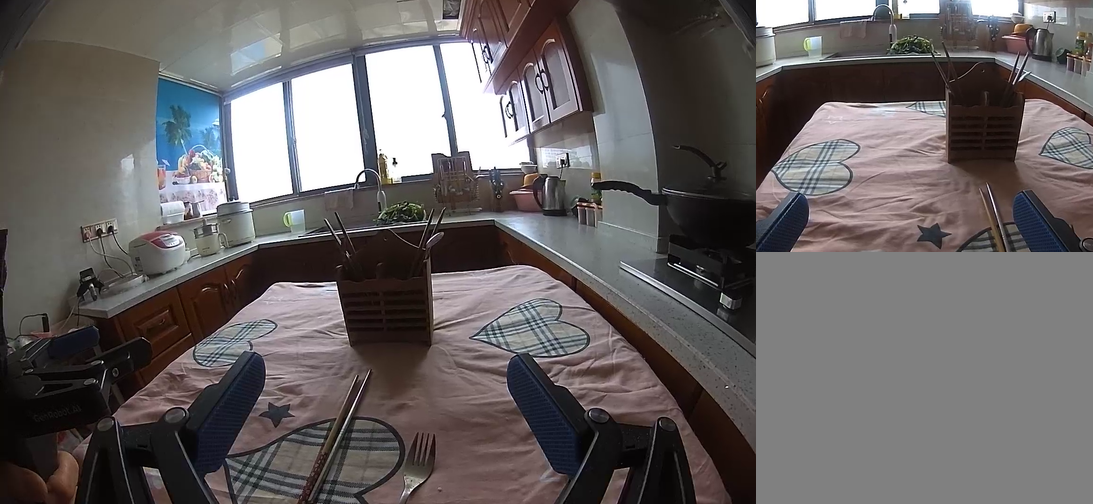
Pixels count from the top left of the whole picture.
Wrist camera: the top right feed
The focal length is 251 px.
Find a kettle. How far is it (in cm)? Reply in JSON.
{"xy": [1039, 43], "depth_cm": 147.0}
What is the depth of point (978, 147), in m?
0.46
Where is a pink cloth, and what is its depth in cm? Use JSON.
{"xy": [879, 179], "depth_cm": 42.0}
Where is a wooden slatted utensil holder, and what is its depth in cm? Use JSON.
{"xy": [984, 124], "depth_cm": 44.2}
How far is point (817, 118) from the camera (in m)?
0.69
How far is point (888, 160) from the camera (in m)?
0.48
